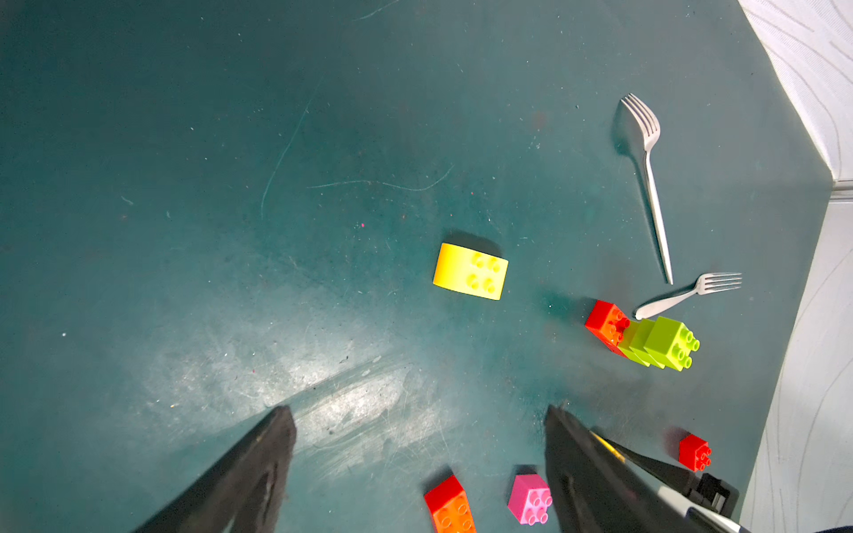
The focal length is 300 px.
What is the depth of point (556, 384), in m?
0.311
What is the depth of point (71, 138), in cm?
14.7
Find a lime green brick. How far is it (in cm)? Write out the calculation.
Position in the image: (671, 343)
Edge pixels: (663, 362), (683, 324)
Span in pixels = √((683 − 663)² + (362 − 324)²) = 43 px
True span ≈ 3.5 cm
Depth = focal length × true span ÷ span in pixels = 300 × 3.5 ÷ 43 = 24.4 cm
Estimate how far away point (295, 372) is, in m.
0.203
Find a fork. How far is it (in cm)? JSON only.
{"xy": [715, 282], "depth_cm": 42.3}
